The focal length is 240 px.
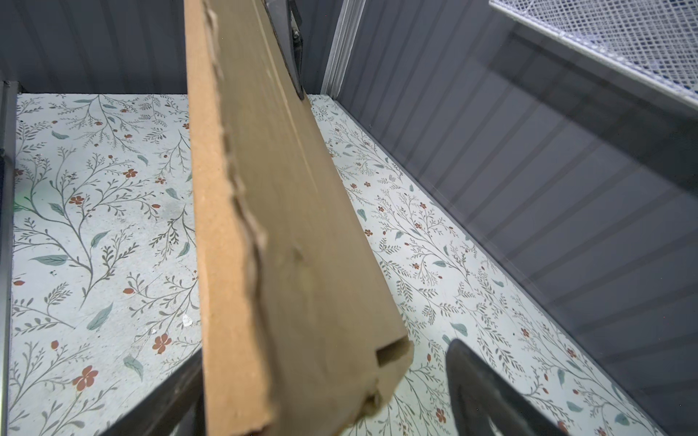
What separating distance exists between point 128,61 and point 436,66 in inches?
27.27

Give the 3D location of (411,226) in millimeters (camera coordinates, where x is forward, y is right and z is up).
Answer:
(540, 165, -29)

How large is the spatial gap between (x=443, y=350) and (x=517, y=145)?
401mm

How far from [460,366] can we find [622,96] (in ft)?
1.759

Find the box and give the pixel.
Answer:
[295,246]

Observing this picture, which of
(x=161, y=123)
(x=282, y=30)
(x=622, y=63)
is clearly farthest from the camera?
(x=161, y=123)

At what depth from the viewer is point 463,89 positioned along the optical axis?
55.0cm

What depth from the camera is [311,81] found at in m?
0.820

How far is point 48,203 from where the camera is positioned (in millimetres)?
338

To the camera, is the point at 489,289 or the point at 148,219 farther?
the point at 489,289

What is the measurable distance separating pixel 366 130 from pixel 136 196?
1.945 ft

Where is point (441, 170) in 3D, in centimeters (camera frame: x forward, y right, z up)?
(63.7, 27.5, 10.2)

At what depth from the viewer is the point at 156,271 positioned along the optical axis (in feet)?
1.070

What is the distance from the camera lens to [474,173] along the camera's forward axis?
576mm

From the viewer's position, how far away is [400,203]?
578 mm

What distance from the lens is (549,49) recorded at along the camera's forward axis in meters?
0.426

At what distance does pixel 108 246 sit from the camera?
327 mm

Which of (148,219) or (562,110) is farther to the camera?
(562,110)
